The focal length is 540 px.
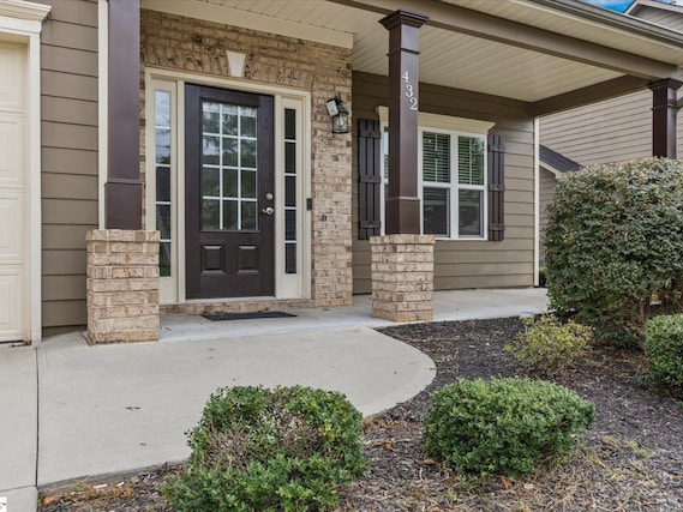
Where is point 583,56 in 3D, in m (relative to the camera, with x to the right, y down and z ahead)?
(2.37, -1.95, 5.22)

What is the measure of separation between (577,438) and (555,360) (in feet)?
3.20

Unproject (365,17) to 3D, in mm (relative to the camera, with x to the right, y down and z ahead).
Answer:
(218, -2165, 4854)

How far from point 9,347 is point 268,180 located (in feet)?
8.37

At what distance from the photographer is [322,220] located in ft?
17.3

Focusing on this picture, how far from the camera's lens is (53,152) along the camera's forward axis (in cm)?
358

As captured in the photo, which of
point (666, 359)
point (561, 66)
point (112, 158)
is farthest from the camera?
point (561, 66)

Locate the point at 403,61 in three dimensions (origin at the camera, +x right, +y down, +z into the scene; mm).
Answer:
(493, -1535, 4228)

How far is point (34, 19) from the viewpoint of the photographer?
11.5 feet

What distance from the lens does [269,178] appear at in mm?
5094

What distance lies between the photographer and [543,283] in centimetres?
782

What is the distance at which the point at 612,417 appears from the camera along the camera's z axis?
2.31m

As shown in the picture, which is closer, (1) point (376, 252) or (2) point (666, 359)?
(2) point (666, 359)

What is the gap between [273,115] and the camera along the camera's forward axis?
16.8 feet

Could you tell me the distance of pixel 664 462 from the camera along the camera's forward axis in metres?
1.88

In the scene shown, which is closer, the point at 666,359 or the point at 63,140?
the point at 666,359

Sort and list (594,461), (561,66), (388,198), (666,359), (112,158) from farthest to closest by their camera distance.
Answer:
1. (561,66)
2. (388,198)
3. (112,158)
4. (666,359)
5. (594,461)

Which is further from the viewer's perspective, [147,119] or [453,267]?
[453,267]

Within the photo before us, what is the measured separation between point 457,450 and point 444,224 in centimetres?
531

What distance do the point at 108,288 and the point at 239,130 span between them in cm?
225

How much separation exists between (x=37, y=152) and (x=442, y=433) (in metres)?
3.17

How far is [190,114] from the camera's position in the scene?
15.6 feet

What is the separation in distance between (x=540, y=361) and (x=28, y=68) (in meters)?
3.71
